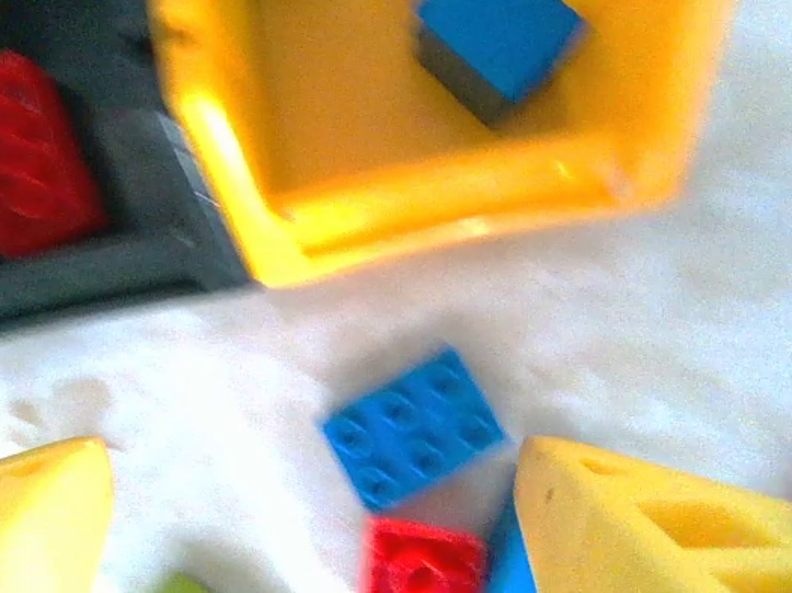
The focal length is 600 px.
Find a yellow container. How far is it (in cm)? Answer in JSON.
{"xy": [343, 160], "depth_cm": 20.4}
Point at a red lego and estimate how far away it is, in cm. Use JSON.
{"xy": [30, 184], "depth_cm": 19.7}
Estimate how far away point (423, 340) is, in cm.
19.7
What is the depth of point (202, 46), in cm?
13.7
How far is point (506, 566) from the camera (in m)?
0.159
